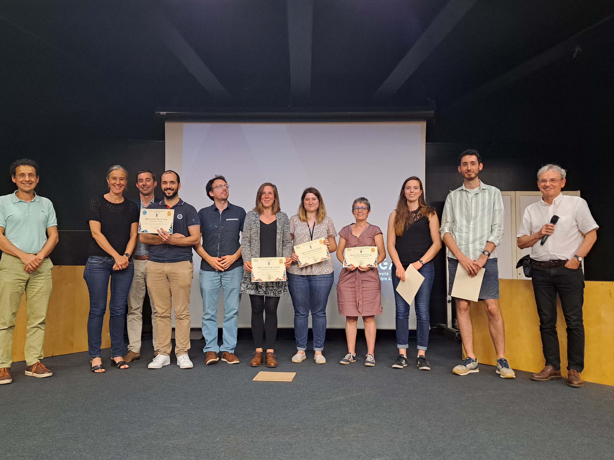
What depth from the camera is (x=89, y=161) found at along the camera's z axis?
4.90m

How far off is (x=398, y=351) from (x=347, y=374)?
1.23 meters

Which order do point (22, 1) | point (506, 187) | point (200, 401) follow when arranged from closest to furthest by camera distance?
point (200, 401), point (22, 1), point (506, 187)

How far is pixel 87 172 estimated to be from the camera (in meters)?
4.88

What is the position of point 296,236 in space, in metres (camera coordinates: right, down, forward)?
(-0.10, 0.06, 3.67)

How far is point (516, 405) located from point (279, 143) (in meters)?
3.77

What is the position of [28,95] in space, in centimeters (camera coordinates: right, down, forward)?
(-292, -141, 424)

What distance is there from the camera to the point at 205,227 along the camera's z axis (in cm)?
359

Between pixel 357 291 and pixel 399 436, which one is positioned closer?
pixel 399 436

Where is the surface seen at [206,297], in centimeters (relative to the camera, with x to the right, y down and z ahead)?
(-87, 59, 354)

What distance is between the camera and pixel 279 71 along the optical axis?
501 cm

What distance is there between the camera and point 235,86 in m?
5.31

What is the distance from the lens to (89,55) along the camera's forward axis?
177 inches

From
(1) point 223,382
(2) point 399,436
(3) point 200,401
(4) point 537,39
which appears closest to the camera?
(2) point 399,436

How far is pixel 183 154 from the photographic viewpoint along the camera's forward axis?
200 inches

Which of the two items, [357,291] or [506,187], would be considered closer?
[357,291]

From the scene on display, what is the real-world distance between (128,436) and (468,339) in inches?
101

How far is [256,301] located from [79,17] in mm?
3128

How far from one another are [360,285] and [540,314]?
139 cm

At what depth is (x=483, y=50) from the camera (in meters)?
4.42

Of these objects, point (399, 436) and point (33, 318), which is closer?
point (399, 436)

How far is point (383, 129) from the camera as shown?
16.9 ft

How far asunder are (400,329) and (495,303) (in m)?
0.78
